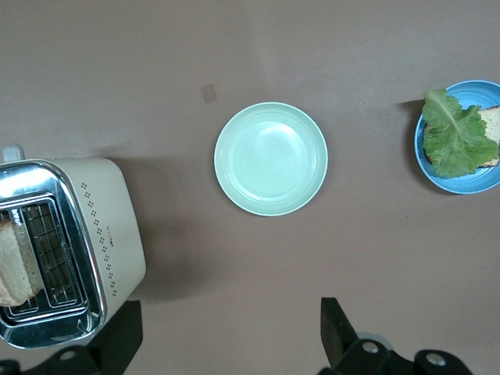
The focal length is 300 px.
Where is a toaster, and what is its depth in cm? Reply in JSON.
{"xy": [72, 203], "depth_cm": 38.0}
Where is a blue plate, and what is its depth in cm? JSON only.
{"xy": [483, 93], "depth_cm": 52.7}
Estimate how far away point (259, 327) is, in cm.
59.5
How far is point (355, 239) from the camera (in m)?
0.573
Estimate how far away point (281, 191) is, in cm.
55.2
